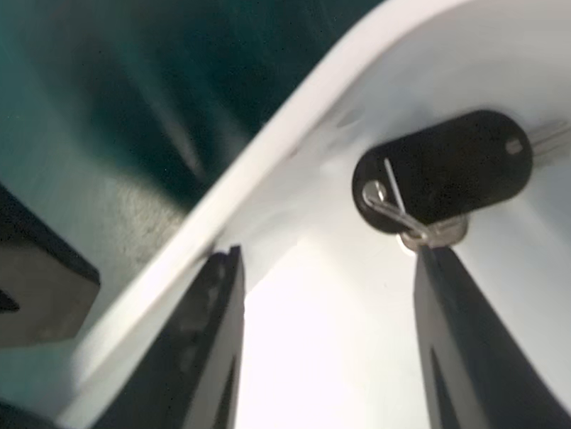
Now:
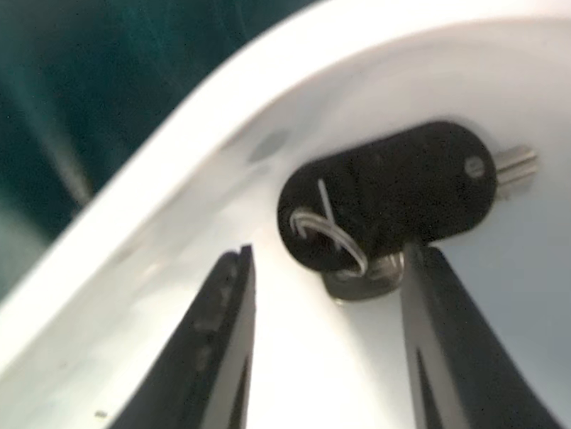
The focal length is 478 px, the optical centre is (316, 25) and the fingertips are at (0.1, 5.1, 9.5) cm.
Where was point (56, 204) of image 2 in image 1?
[176, 169]
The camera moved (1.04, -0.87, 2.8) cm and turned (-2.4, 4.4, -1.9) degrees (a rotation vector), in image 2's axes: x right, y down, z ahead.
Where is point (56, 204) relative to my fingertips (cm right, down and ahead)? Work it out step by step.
In image 1: (176, 169)
Lens distortion: small
Without the rotation = (176, 169) rotated by (2.4, -4.4, 1.9) degrees = (133, 146)
Shift in x = 133 - 56 = 77 px
Pixels from centre = 133 - 316 = -183 px
Depth = (focal length * move right - pixels from centre * move ahead) / shift = (478 * 1.04 - (-183) * 2.8) / 77 = (497.12 - (-512.4)) / 77 = 1009.52 / 77 = 13.1 cm
Right of the camera: about -7.1 cm
Down from the camera: about 4.6 cm
Offset = (right, down, depth) - fingertips = (-7.1, 4.6, 13.1) - (0.1, 5.1, 9.5) = (-7.2, -0.5, 3.6) cm
Would closing now pinch that exact spot? no
